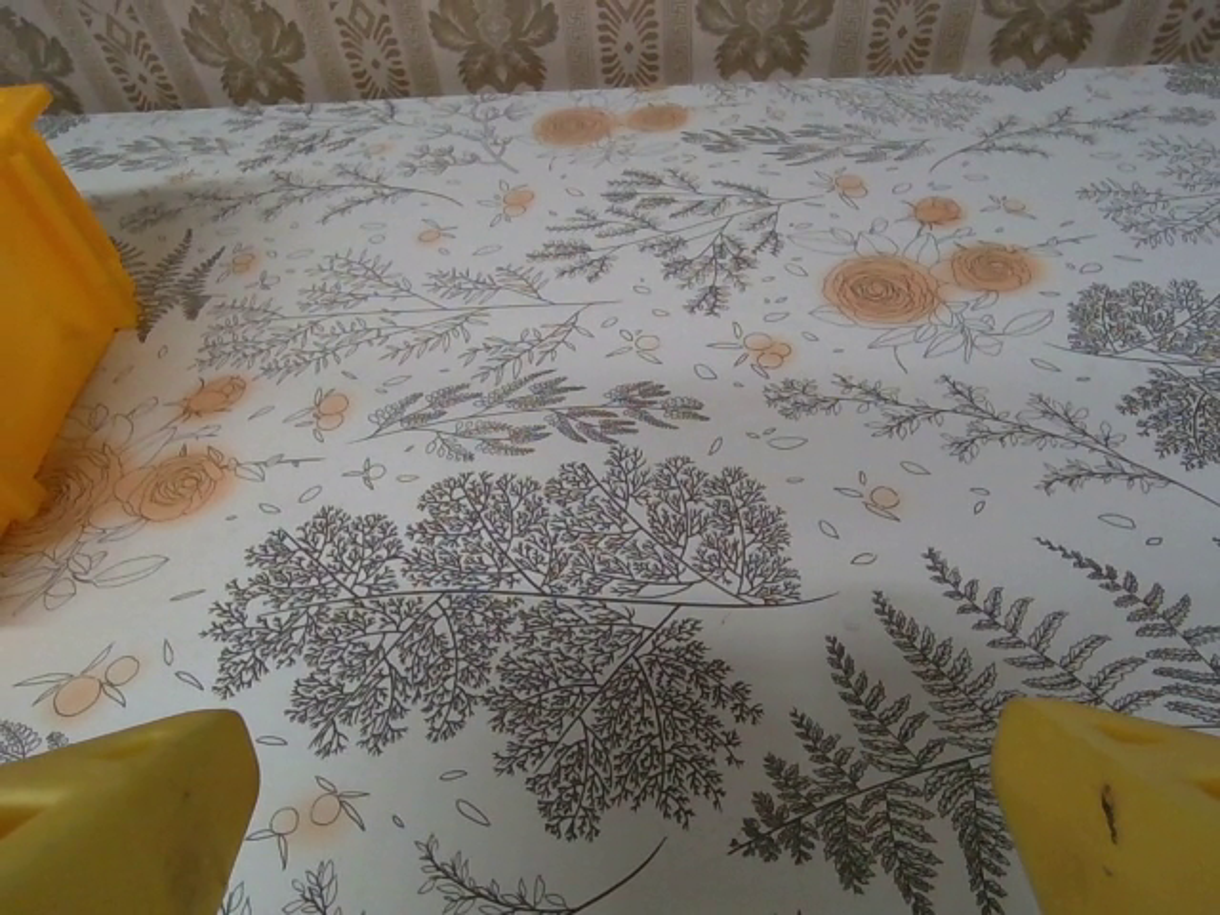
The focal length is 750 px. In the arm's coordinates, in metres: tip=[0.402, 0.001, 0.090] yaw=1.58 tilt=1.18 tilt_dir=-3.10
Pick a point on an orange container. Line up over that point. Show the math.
Orange container: pixel (48, 284)
Going straight down, the gripper lands at: (654, 886)
Gap right in the picture ≈ -0.185 m
Gap up in the picture ≈ 0.167 m
Picture right, in the arm's axes = (cos(yaw), sin(yaw)) = (cos(1.58), sin(1.58)) = (-0.009, 1.000)
Picture up, in the arm's axes = (-sin(yaw), cos(yaw)) = (-1.000, -0.009)
Move = gap right · picture right + gap up · picture up = -0.185 · (-0.009, 1.000) + 0.167 · (-1.000, -0.009) = (-0.165, -0.187) m
New position = tip + move = (0.402, 0.001) + (-0.165, -0.187) = (0.237, -0.186) m
Length of the move = √((-0.165)² + (-0.187)²) = 0.249 m
Lined up to begin with (within 0.02 m)? 0.249 ≥ 0.02, so no
